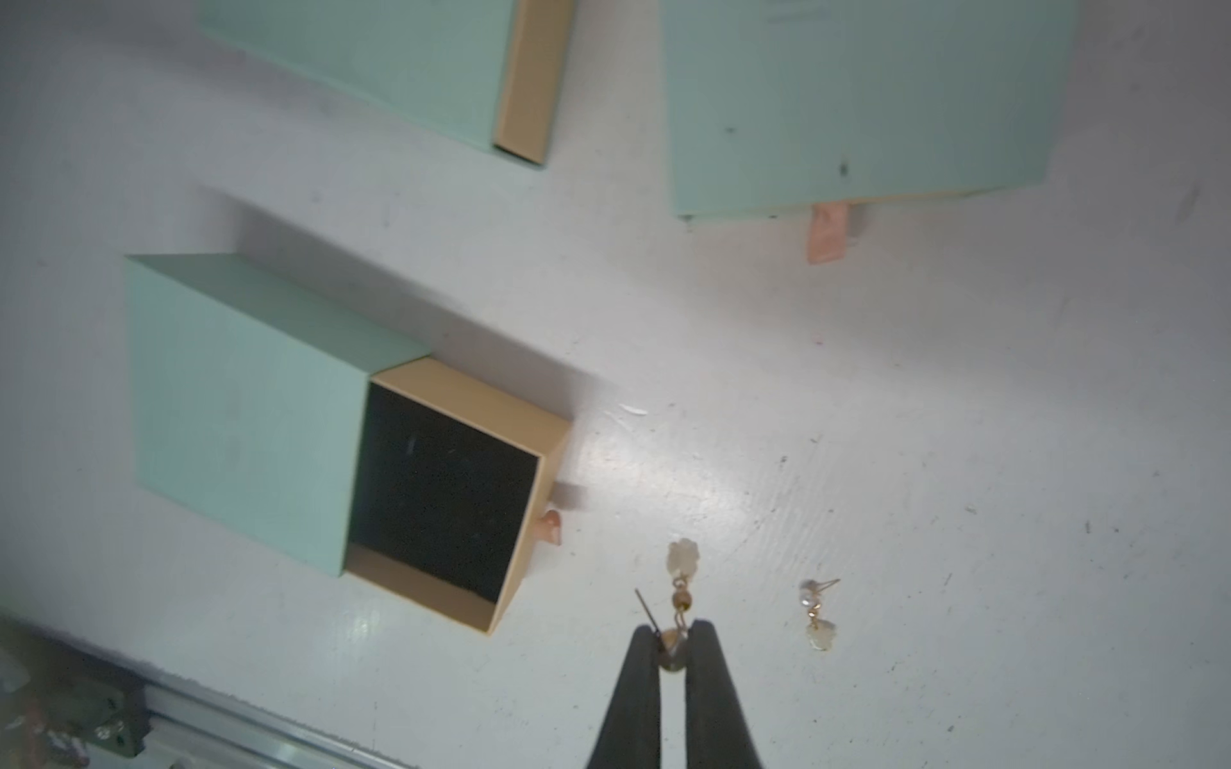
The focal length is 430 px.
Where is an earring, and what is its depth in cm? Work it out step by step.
Pixel: (822, 631)
Endpoints: (819, 582), (819, 650)
Size in the image = 650 - 582 = 68 px
True size ≈ 3.2 cm
Depth = focal length * true size / size in the image = 430 * 3.2 / 68 = 20.2 cm
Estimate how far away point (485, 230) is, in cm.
16.2
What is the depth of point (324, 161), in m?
0.162
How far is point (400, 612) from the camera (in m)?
0.227
